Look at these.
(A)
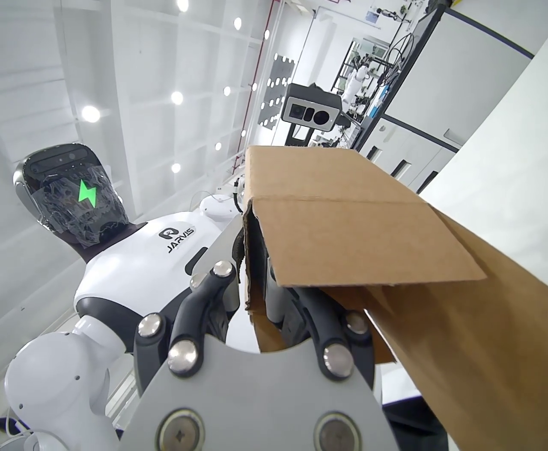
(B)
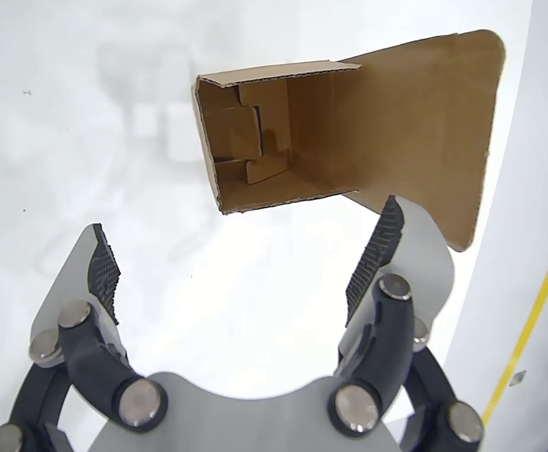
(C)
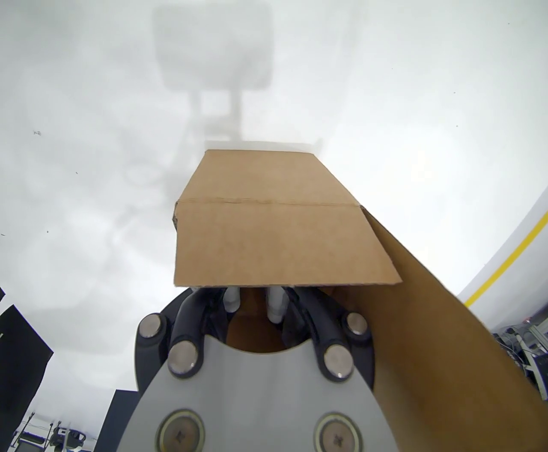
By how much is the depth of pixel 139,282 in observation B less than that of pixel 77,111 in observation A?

241.6 cm

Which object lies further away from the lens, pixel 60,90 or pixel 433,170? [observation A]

pixel 60,90

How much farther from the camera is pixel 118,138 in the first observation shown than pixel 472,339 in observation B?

160.5 cm

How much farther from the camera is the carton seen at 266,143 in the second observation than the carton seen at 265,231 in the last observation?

18.2 cm

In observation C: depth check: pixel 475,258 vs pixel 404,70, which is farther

pixel 475,258

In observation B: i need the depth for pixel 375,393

about 6.4 cm

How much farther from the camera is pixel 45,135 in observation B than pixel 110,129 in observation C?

7.1 cm

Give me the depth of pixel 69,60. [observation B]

about 19.5 cm

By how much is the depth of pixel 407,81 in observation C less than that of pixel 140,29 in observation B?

6.3 cm

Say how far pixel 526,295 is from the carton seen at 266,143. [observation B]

about 199.3 cm

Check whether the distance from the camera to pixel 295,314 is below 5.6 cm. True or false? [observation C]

false

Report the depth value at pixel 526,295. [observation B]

about 158.9 cm

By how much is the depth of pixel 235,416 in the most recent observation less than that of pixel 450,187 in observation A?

48.0 cm

